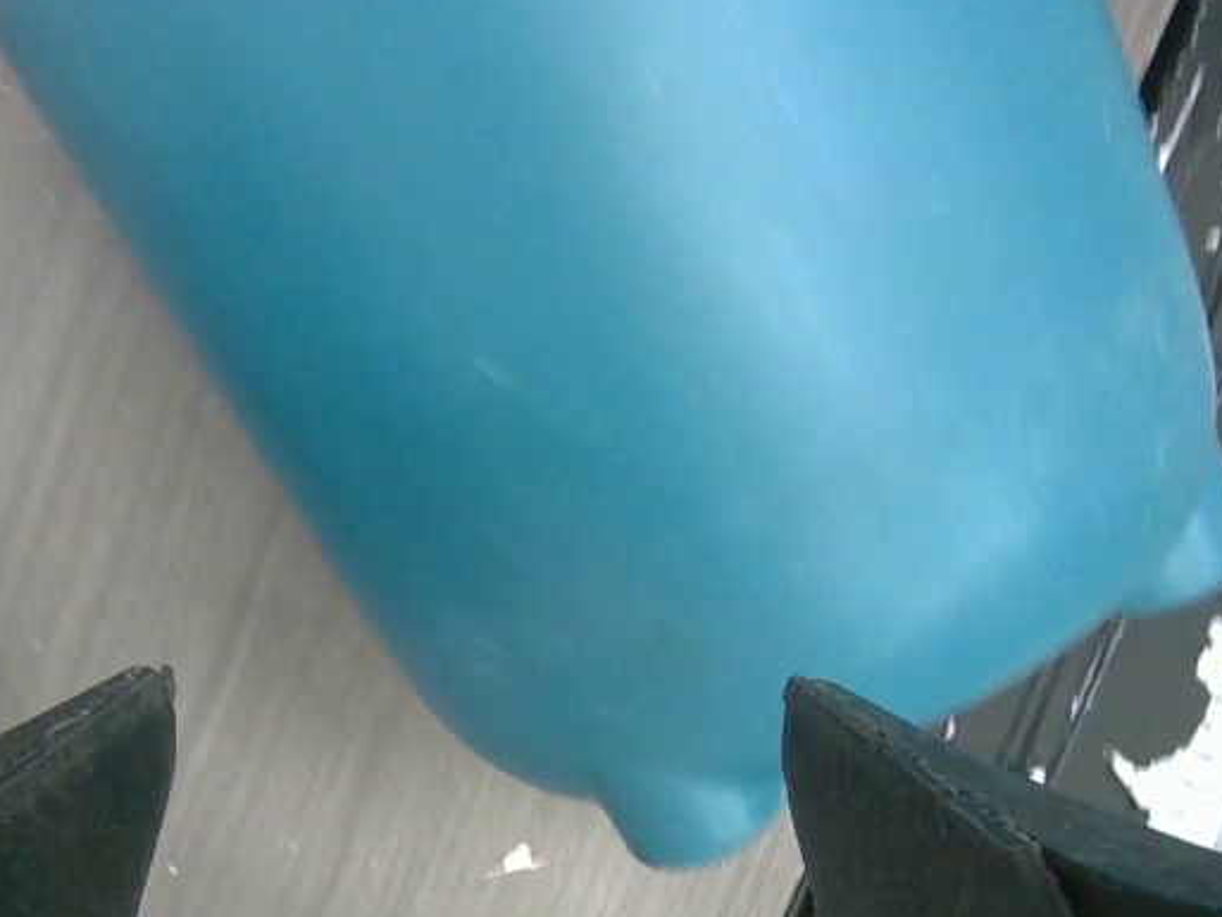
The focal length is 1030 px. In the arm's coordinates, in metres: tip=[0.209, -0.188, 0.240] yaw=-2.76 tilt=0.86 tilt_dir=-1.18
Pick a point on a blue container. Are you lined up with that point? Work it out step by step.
Blue container: pixel (680, 282)
Going straight down, the gripper lands at: (481, 652)
Offset right in the picture ≈ 0.034 m
Offset up in the picture ≈ 0.065 m
Picture right, in the arm's axes = (cos(yaw), sin(yaw)) = (cos(-2.76), sin(-2.76)) = (-0.928, -0.372)
Picture up, in the arm's axes = (-sin(yaw), cos(yaw)) = (0.372, -0.928)
Move = offset right · picture right + offset up · picture up = 0.034 · (-0.928, -0.372) + 0.065 · (0.372, -0.928) = (-0.007, -0.073) m
New position = tip + move = (0.209, -0.188) + (-0.007, -0.073) = (0.202, -0.261) m
Distance to move = √((-0.007)² + (-0.073)²) = 0.073 m
Lined up (within 0.02 m)? 0.073 ≥ 0.02, so no
